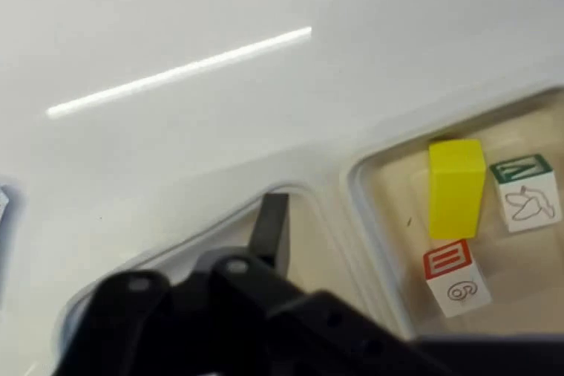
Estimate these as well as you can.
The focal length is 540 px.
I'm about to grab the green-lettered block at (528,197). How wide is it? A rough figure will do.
I'd say 31 millimetres.
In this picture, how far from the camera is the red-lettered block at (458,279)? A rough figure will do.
Roughly 324 millimetres.
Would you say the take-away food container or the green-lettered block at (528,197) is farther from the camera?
I think the take-away food container.
